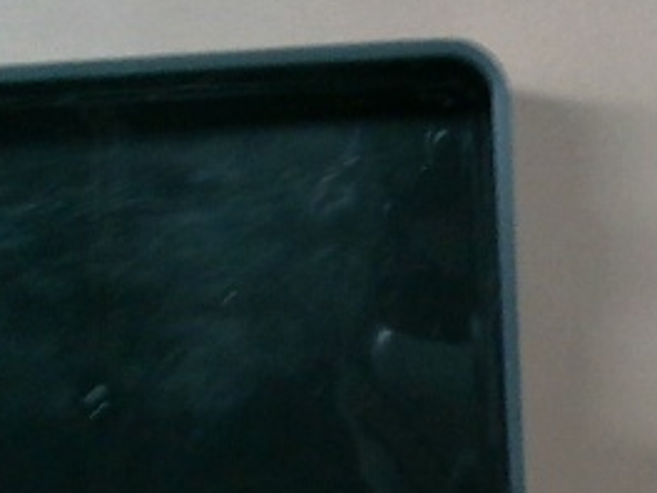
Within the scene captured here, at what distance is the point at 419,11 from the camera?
33.3 centimetres

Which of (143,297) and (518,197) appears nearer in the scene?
(518,197)

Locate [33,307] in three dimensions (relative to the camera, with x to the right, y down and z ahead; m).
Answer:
(-0.105, 0.023, 0.368)

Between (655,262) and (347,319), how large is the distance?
0.112 metres

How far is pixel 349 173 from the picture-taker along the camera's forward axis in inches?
13.31

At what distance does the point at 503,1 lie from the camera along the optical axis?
32.7 centimetres

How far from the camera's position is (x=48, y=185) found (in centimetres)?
35.7

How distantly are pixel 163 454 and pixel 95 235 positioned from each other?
8.5cm

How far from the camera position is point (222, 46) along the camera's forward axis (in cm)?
34.7

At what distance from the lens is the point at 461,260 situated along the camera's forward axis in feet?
1.102

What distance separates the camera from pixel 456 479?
348 millimetres

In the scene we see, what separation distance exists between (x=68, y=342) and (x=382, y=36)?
15.8cm

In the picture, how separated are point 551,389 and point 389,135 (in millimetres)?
109

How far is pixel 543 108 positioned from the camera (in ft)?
1.085

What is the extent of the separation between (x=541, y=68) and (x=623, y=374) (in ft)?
0.373

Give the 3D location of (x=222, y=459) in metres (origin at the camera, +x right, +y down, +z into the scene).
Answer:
(-0.039, 0.080, 0.367)

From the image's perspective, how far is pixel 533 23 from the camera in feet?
1.071

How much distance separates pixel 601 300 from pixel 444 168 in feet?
0.243

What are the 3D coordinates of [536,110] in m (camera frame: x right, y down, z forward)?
(0.072, -0.047, 0.331)
